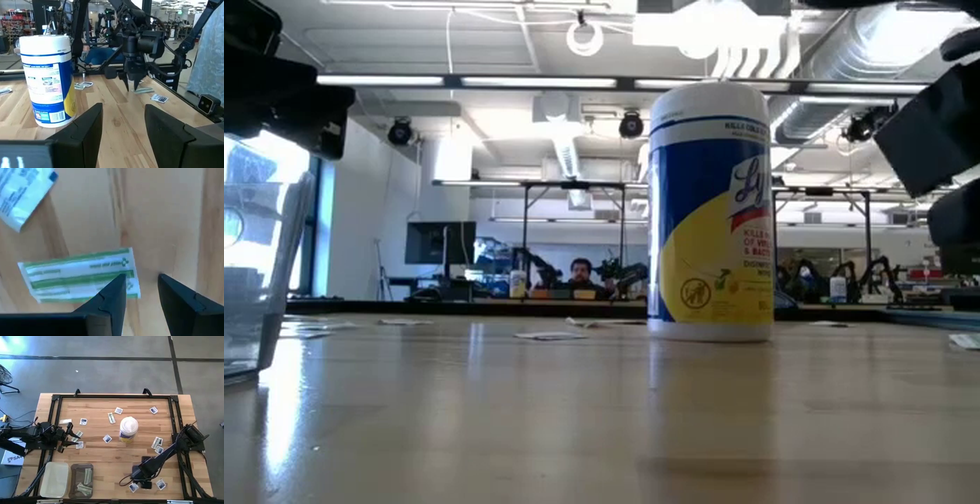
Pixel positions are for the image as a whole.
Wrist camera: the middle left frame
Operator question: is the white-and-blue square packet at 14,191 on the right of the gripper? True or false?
false
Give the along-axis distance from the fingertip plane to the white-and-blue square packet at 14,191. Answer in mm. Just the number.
7
